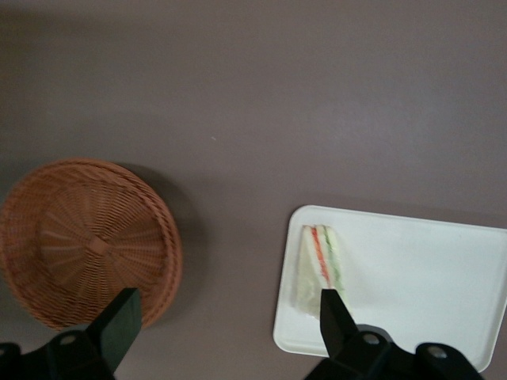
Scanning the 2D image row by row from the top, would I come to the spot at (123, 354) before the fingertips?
No.
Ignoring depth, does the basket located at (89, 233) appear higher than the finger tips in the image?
Yes.
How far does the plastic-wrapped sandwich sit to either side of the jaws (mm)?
Looks like 121 millimetres to the right.
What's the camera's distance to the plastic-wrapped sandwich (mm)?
About 514 millimetres.
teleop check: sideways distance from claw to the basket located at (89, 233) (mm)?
Should be 260 millimetres to the left.
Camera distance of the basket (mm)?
About 503 millimetres.
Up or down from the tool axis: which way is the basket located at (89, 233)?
Move down.
